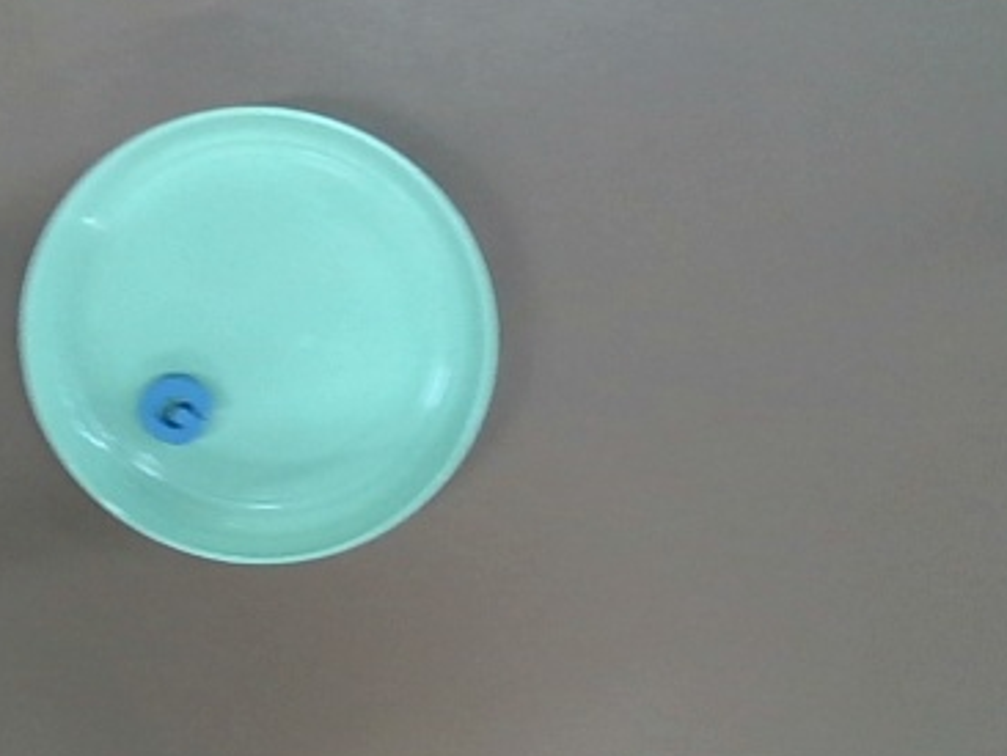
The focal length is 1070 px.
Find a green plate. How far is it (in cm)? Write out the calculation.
Position in the image: (260, 254)
Edge pixels: (20, 335), (496, 335)
Span in pixels = 496 - 20 = 476 px
Real span ≈ 19.8 cm
Depth = focal length * real span / span in pixels = 1070 * 19.8 / 476 = 44.5 cm
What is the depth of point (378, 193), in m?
0.445
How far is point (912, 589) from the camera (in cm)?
52.1
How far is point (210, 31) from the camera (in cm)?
43.3
